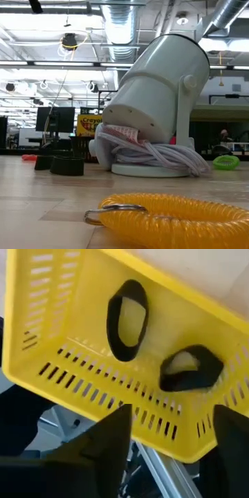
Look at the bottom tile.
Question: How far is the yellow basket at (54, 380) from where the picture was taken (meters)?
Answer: About 0.172 meters

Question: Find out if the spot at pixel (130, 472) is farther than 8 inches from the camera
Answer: Yes

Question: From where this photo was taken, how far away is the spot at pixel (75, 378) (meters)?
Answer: About 0.180 meters

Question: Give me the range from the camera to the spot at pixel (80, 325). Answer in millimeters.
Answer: About 187 millimeters

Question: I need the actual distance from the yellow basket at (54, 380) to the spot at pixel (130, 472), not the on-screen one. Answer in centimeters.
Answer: About 22.0 centimeters

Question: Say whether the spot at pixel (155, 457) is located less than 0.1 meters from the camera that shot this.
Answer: No

